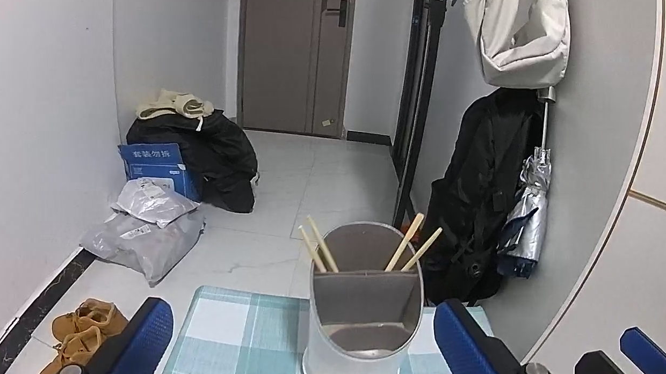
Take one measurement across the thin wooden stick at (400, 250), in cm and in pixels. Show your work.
True size: about 6.7 cm
Opposite edges: (388, 271), (422, 214)
Size in pixels = sqrt((422 - 388)^2 + (271 - 214)^2) = 66 px
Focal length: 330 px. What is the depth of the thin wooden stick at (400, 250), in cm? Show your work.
Depth = focal length * true size / size in pixels = 330 * 6.7 / 66 = 33.5 cm
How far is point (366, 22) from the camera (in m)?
2.055
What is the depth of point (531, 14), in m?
0.384
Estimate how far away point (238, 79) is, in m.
2.385
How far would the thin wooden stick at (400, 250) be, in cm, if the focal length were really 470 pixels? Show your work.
Depth = focal length * true size / size in pixels = 470 * 6.7 / 66 = 47.7 cm
